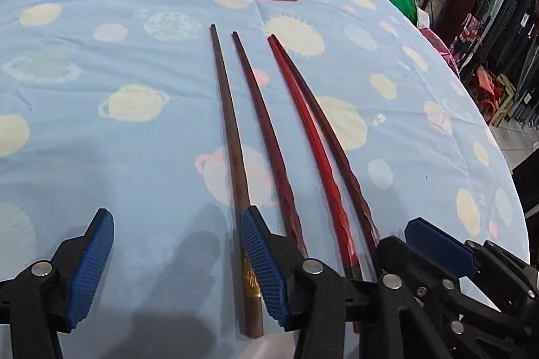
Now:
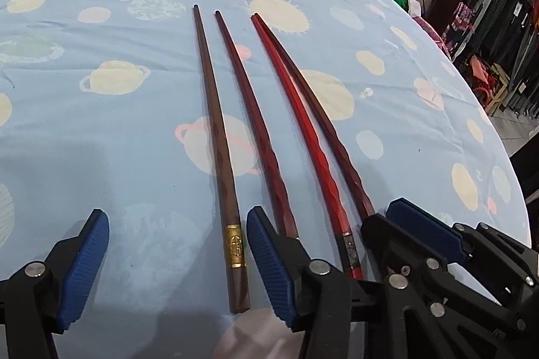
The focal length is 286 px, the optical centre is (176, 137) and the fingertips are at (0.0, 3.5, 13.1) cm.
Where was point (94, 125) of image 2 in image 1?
[115, 153]
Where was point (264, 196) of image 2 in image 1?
[279, 228]
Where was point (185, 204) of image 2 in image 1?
[206, 238]
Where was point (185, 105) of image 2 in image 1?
[204, 134]
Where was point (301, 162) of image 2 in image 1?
[316, 195]
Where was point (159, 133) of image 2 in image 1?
[179, 163]
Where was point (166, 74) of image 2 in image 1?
[185, 100]
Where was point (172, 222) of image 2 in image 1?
[193, 255]
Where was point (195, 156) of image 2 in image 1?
[214, 188]
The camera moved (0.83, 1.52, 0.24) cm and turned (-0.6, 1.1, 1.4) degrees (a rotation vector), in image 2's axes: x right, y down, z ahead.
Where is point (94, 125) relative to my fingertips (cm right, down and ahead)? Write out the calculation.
Same point in image 1: (115, 153)
Lens distortion: small
Without the rotation = (115, 153) rotated by (0.6, -1.1, -1.4) degrees = (110, 152)
Parallax in y = 152 - 125 = 27 px
Pixels from centre = 152 - 137 = 15 px
Depth = (focal length × move down - pixels from centre × move ahead) / parallax = (286 × 1.52 - 15 × 0.24) / 27 = (434.72 - 3.6) / 27 = 431.12 / 27 = 16.0 cm
Right of the camera = (x - centre x) × depth / focal length = (94 - 176) × 16.0 / 286 = -4.6 cm
Down from the camera = (y - centre y) × depth / focal length = (125 - 137) × 16.0 / 286 = -0.7 cm
From the fingertips = (right, down, depth) - fingertips = (-4.6, -0.7, 16.0) - (0.0, 3.5, 13.1) = (-4.6, -4.2, 2.9) cm
If I closed now, would that point be between the fingertips? no
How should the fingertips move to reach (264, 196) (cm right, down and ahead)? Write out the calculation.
Same point in image 1: (279, 228)
Lens distortion: too large to triangulate
Estimated depth ≈ 13.6 cm
Right of the camera ≈ 4.4 cm
Down from the camera ≈ 2.9 cm
From the fingertips = (right, down, depth) - fingertips = (4.4, 2.9, 13.6) - (0.0, 3.5, 13.1) = (4.4, -0.6, 0.5) cm
If I closed now, would that point be between the fingertips? maybe
